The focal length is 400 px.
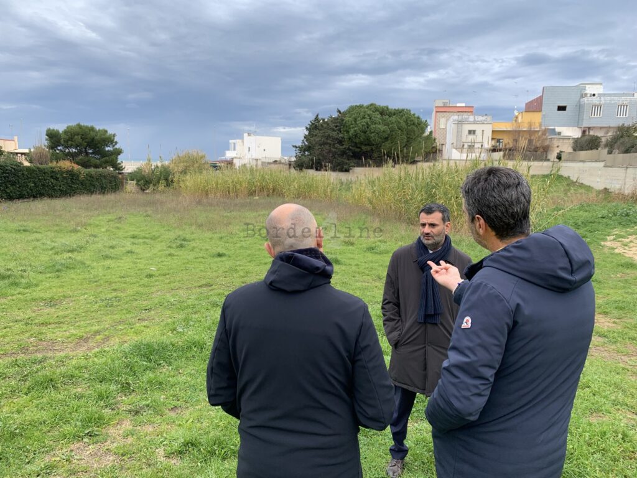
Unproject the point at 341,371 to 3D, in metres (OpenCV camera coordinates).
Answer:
(0.08, 0.46, 1.39)

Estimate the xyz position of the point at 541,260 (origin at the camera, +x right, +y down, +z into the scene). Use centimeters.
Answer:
(68, 7, 121)

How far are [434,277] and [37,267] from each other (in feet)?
25.6

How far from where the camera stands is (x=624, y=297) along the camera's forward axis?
254 inches

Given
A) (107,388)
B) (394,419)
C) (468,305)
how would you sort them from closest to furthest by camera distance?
(468,305) → (394,419) → (107,388)

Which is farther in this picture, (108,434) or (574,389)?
(108,434)

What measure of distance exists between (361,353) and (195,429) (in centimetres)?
208

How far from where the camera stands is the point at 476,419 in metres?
1.27

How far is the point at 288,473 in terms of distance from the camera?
134 cm

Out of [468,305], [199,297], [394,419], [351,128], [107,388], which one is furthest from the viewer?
[351,128]

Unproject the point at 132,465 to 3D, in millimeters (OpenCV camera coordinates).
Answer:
(-1195, 1450, 2549)

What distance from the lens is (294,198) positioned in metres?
17.6

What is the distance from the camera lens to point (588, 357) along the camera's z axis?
14.1ft

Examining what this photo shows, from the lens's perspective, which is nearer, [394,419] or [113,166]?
[394,419]

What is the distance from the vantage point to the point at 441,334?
7.94 feet

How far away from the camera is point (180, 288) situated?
6.55 meters

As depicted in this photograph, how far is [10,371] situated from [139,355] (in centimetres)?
108

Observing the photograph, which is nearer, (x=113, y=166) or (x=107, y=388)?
(x=107, y=388)

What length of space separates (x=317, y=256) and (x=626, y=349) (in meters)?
4.90

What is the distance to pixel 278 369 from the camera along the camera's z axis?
1.36m

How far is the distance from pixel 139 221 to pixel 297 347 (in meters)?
13.0

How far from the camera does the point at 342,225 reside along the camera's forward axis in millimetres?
11906

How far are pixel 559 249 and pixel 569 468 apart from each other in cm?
211
